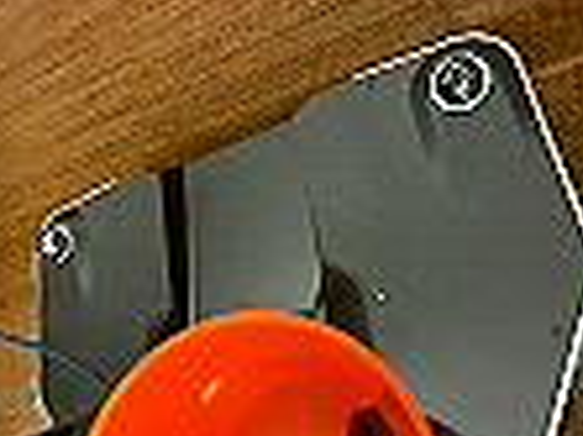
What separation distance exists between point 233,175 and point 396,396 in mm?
510

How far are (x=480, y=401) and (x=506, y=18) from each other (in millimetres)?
564

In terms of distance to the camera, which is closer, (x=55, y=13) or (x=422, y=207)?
(x=422, y=207)

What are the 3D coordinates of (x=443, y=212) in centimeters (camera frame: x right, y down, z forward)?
(13.8, -0.5, 42.3)

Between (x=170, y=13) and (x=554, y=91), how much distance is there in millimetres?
734

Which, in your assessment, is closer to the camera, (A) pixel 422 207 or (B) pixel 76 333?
(A) pixel 422 207

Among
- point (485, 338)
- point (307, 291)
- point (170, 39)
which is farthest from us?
point (170, 39)

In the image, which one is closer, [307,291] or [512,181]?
[512,181]

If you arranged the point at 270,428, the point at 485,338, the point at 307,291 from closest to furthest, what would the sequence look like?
the point at 270,428 < the point at 485,338 < the point at 307,291

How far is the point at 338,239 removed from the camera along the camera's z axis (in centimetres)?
46.6

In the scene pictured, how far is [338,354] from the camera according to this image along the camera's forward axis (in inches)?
4.89

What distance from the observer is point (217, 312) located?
1.817 ft

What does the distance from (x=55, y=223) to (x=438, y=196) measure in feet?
1.69

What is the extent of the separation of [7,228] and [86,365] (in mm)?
687

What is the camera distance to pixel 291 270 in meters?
0.52

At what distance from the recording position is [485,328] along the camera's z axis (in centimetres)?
38.6

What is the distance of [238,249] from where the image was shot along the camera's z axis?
1.851 ft

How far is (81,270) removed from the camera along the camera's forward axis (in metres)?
0.64

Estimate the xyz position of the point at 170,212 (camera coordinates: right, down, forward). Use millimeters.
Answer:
(-149, -6, 600)

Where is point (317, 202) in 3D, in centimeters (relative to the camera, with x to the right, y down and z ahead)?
(2.7, -1.6, 48.5)

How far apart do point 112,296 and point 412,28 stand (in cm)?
59.2

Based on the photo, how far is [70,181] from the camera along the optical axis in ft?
3.45

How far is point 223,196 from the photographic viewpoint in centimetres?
59.9
